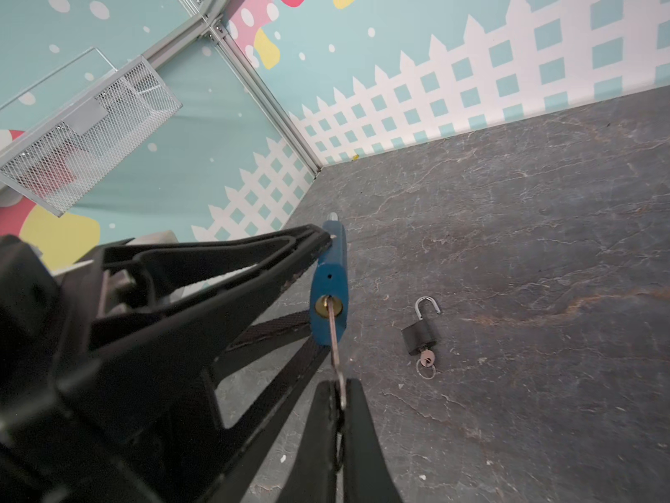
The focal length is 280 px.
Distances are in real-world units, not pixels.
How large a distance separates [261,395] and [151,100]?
52.9 cm

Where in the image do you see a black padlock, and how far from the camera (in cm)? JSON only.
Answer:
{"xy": [418, 336], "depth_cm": 32.1}

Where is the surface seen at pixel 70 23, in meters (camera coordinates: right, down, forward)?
(-0.474, -0.384, 0.499)

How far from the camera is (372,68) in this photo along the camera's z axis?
21.68 inches

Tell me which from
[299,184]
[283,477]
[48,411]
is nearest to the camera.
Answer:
[48,411]

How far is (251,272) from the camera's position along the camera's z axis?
9.0cm

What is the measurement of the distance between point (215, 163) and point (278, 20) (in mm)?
324

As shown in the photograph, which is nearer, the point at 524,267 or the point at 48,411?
the point at 48,411

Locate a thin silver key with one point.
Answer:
(335,339)

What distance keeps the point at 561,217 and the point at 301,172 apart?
676 millimetres

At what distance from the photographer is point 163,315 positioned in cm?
7.1

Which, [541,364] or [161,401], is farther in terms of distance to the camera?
[541,364]

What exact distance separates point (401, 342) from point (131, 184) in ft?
1.941

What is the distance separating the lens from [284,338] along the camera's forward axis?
0.434 feet

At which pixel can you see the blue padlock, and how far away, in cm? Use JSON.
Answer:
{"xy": [328, 278], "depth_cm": 10.7}

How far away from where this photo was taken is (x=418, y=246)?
1.362 ft

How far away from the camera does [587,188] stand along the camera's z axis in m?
0.314

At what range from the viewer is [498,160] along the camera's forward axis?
42.1cm

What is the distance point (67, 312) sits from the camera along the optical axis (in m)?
0.072

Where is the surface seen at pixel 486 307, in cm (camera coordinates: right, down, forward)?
(16.6, 5.7, 30.6)
